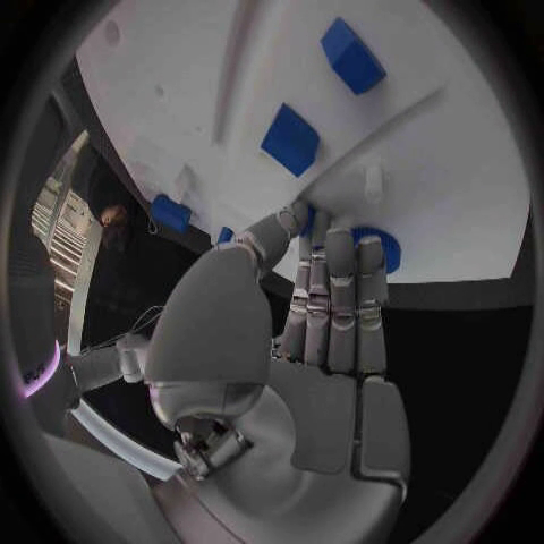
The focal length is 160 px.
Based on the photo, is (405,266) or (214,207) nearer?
(405,266)

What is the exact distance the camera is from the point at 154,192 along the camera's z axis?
194 millimetres

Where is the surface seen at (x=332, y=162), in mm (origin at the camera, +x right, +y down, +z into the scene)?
(30, -45, 68)

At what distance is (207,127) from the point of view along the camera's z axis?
72 mm

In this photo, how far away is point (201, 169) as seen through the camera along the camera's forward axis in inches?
4.74

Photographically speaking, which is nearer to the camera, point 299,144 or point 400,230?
point 299,144

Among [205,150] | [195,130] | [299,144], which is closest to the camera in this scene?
[299,144]

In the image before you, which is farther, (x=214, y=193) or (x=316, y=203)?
(x=214, y=193)

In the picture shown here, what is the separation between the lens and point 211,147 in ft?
0.310

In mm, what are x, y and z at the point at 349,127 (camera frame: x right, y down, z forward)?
(32, -49, 49)

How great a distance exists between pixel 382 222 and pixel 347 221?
2.9 centimetres

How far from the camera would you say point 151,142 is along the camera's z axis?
0.320 feet

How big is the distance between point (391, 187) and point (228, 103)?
3.98 inches

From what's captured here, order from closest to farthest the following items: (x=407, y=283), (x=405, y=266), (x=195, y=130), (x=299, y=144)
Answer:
(x=299, y=144), (x=195, y=130), (x=405, y=266), (x=407, y=283)

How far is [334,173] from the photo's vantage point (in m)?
0.082

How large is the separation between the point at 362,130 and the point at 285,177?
0.176 ft

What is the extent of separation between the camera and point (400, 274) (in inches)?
5.41

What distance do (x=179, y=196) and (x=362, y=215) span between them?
0.174 metres

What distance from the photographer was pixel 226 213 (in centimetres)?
16.0

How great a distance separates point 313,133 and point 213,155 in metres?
0.082

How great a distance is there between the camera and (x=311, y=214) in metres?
0.116

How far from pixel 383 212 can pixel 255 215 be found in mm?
118

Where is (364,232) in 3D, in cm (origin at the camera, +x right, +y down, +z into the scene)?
(7.2, -2.5, 10.8)
